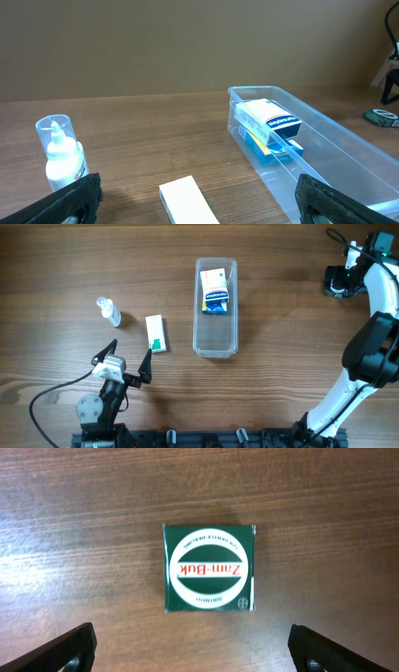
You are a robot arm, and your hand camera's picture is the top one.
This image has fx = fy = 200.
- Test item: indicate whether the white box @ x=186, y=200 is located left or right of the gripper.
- left
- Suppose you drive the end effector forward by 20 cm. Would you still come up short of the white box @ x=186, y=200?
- nope
